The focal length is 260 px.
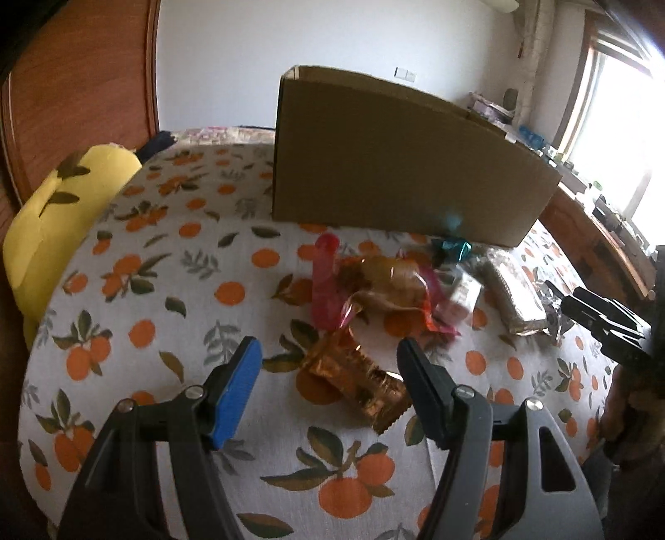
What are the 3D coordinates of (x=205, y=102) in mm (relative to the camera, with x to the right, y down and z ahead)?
(-933, -1291, 1413)

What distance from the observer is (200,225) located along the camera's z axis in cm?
19.7

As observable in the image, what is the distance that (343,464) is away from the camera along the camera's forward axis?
0.10 m

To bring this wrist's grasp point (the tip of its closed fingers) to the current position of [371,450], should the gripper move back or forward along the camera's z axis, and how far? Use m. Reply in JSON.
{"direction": "back", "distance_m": 0.021}

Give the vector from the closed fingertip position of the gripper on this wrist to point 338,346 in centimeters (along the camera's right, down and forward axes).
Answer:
(0.4, 0.3, 0.2)

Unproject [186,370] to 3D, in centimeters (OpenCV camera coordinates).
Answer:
(-8.0, 5.3, 11.9)

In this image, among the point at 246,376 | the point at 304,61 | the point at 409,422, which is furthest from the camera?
the point at 304,61

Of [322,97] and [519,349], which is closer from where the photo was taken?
[322,97]

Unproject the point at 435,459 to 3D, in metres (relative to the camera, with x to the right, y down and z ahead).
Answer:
(0.059, 0.103, 0.107)

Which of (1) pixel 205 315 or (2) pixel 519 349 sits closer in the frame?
(1) pixel 205 315

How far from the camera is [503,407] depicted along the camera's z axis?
0.07 metres

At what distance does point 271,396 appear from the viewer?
4.78 inches

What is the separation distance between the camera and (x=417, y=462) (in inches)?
4.16

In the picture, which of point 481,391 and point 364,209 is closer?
point 481,391

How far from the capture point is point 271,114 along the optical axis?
63.14 inches

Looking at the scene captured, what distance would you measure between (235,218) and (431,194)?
0.17 metres

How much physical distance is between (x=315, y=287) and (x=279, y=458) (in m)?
0.10

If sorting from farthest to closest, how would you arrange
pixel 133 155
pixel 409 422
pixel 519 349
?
1. pixel 133 155
2. pixel 519 349
3. pixel 409 422

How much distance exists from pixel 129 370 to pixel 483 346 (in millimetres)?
241

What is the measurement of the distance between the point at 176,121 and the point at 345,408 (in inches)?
87.00

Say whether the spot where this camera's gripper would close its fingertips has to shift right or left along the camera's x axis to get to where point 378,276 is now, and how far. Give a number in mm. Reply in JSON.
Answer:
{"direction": "right", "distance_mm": 29}

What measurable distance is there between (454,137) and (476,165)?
1.48 inches

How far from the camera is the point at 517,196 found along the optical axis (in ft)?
0.67

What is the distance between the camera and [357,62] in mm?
1352

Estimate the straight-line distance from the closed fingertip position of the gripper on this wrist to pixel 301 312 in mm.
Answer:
36

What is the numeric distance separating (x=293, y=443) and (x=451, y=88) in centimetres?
236.1

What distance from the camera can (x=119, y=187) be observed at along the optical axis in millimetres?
324
